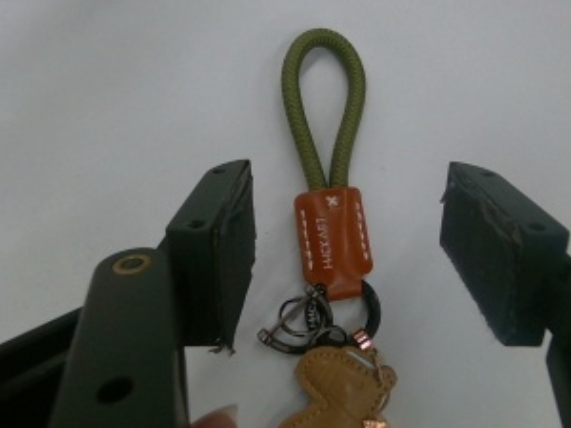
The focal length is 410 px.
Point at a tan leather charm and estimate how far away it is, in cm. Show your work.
Position in the image: (330, 219)
Edge pixels: (325, 189), (342, 298)
Apparent span = √((342 - 325)² + (298 - 189)²) = 110 px
True span ≈ 3.9 cm
Distance = focal length · true span / apparent span = 410 · 3.9 / 110 = 14.5 cm
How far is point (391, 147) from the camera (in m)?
0.168
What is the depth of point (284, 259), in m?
0.155
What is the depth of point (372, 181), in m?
0.164
